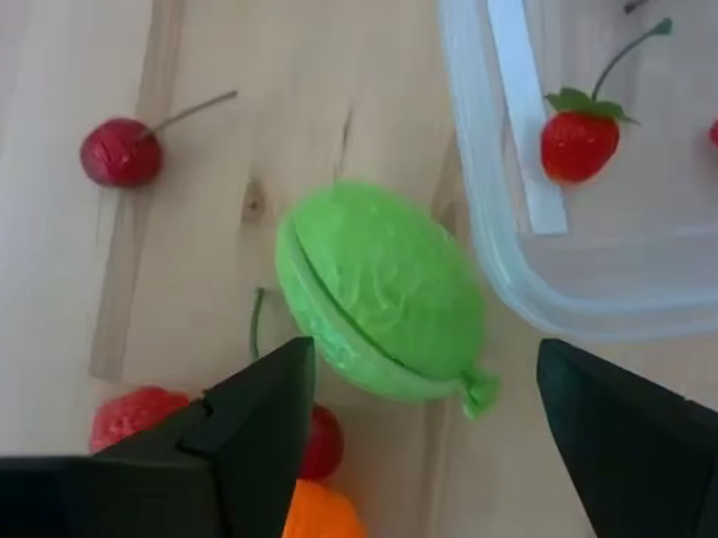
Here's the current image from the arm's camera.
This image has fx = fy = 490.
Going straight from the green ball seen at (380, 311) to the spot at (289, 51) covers 108mm.
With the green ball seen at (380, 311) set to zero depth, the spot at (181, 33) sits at 56mm.
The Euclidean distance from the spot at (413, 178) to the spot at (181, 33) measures 99mm.
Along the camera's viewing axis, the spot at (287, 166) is 172mm out.
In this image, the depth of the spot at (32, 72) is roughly 179mm.
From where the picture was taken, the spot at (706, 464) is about 56mm away.
